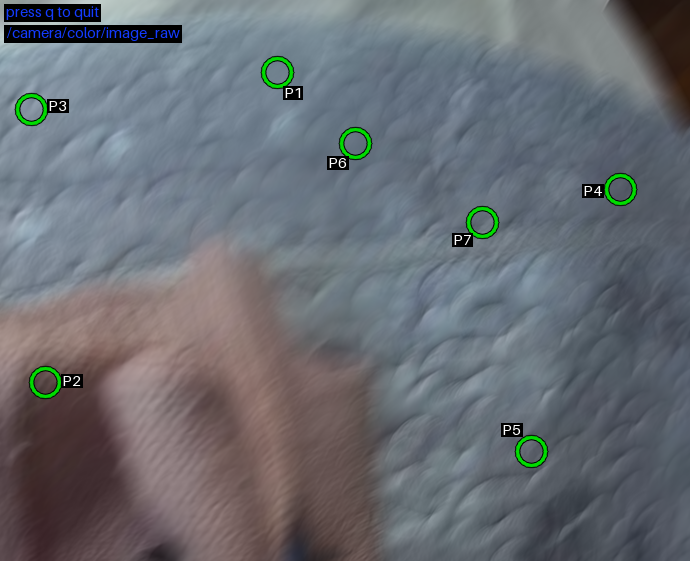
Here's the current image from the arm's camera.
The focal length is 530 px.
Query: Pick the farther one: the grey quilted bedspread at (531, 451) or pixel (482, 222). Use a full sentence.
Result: Measured from the camera, the farther of the grey quilted bedspread at (531, 451) and pixel (482, 222) is pixel (482, 222).
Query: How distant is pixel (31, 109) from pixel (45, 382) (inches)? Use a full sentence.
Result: The distance separating pixel (45, 382) and pixel (31, 109) is roughly 7.2 inches.
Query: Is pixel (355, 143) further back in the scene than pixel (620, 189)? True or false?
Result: False.
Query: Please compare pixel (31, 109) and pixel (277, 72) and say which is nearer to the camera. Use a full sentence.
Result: In the depth comparison of pixel (31, 109) and pixel (277, 72), the closer one is pixel (31, 109).
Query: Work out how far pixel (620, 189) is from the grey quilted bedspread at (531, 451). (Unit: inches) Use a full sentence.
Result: The distance of pixel (620, 189) from the grey quilted bedspread at (531, 451) is about 8.7 inches.
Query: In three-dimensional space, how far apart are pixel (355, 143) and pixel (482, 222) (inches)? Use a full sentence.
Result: A string stretched from pixel (355, 143) to pixel (482, 222) would measure 3.1 inches.
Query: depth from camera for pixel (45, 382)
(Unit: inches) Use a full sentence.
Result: The z-distance from the camera to pixel (45, 382) is 4.1 inches.
